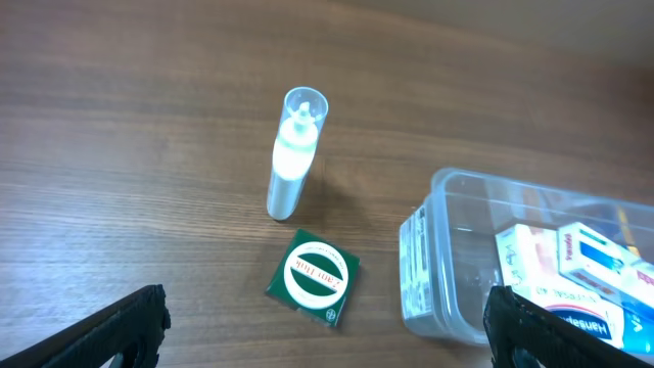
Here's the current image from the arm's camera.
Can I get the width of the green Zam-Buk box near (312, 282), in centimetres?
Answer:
6.4 centimetres
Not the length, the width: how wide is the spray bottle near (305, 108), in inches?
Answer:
1.2 inches
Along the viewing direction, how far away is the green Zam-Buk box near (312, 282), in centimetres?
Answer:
28.1 centimetres
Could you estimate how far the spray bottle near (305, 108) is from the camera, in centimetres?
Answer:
22.4 centimetres
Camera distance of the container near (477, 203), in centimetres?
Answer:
31.8 centimetres
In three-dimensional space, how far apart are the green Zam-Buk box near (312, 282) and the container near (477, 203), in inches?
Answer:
6.9 inches
